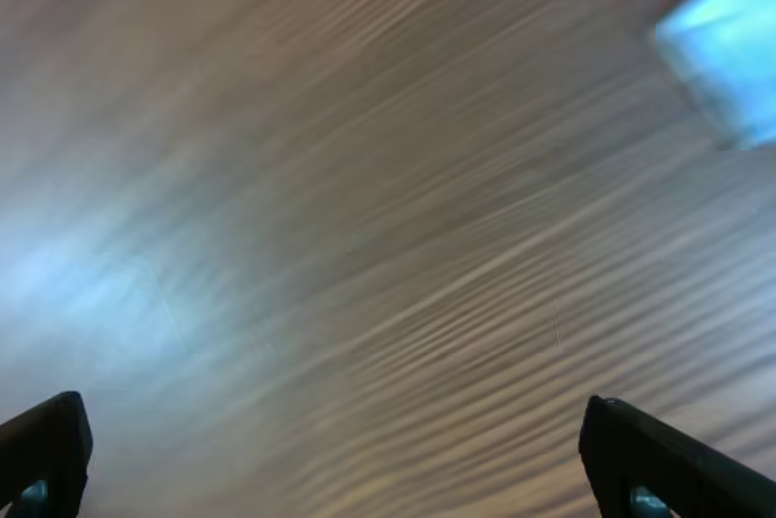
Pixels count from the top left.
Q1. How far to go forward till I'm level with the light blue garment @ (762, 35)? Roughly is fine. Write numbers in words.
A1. One hundred sixty-five millimetres.

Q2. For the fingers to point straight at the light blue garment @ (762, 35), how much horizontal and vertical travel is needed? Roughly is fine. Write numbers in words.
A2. One hundred seventy-nine millimetres to the right / fifty-seven millimetres up.

